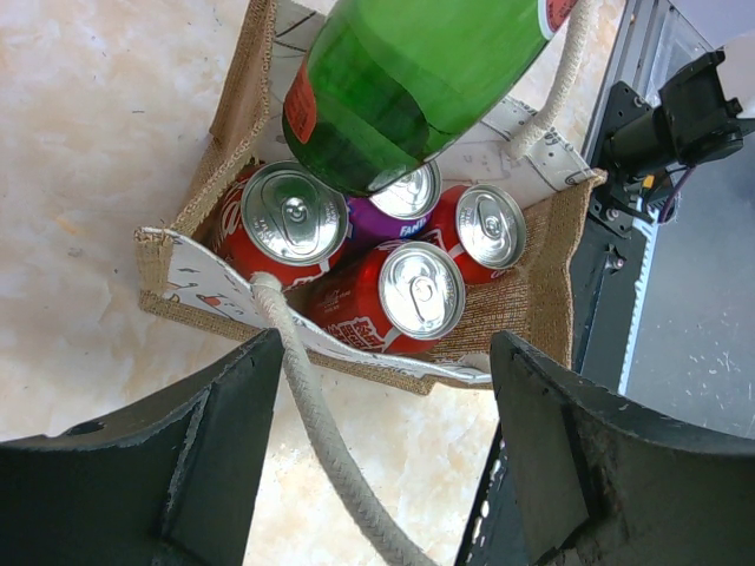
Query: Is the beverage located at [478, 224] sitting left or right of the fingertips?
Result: Right
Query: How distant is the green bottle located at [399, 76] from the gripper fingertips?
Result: Around 8.6 cm
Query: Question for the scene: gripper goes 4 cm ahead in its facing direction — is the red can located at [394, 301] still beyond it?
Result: Yes
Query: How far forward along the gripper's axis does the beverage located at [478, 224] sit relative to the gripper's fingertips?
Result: Around 12.1 cm
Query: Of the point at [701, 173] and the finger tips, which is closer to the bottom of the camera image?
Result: The finger tips
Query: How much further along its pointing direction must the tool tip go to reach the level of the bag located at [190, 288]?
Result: Around 5.9 cm
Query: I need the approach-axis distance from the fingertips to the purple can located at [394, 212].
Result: Around 11.0 cm
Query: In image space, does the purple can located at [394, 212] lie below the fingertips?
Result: No
